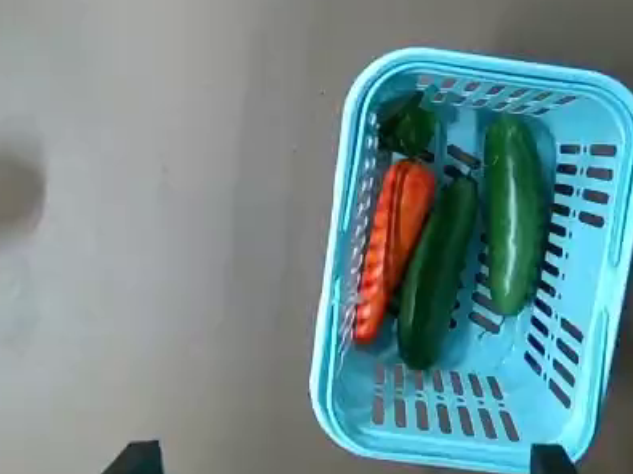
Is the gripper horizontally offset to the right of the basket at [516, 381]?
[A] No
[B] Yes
[A]
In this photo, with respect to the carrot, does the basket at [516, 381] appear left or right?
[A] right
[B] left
[A]
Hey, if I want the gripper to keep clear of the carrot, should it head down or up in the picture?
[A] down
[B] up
[A]
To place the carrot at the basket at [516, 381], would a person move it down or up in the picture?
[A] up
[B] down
[B]
